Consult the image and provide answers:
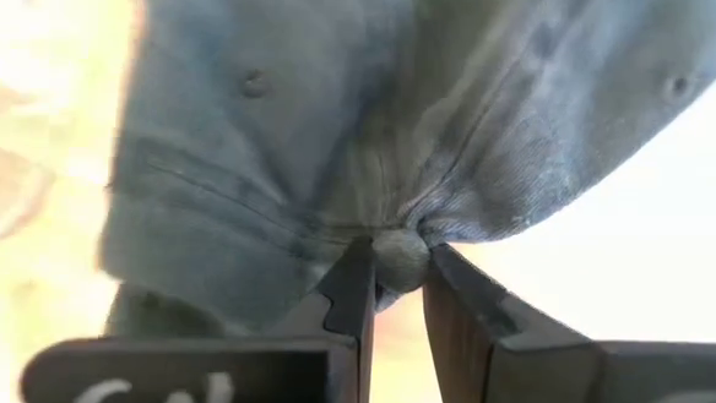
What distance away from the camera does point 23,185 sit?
18.9cm

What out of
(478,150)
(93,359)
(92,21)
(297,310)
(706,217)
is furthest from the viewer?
(92,21)

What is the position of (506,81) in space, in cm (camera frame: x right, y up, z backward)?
(4.0, 3.2, -10.5)

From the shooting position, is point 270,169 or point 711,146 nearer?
point 270,169

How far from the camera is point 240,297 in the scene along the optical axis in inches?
4.67

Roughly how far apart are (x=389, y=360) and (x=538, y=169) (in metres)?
0.094

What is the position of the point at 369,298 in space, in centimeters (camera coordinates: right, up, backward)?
(0.2, -1.8, -7.6)

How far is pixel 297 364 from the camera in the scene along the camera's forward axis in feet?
0.112

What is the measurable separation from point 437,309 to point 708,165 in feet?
0.446

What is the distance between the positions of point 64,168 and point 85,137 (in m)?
0.017

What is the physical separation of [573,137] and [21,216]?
0.234 metres

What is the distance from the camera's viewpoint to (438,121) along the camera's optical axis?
10.5cm

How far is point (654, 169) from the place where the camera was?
151mm

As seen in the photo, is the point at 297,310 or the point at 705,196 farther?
the point at 705,196

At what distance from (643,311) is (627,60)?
0.093 meters

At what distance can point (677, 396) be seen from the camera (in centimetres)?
3.5

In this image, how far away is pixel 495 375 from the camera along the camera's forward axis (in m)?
0.061

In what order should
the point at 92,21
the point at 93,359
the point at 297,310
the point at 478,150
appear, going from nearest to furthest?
the point at 93,359
the point at 297,310
the point at 478,150
the point at 92,21

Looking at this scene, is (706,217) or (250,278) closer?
(250,278)

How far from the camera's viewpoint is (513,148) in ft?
0.346

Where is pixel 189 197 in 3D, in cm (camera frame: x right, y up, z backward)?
(-5.2, 0.1, -12.3)

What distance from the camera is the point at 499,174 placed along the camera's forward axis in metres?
0.106
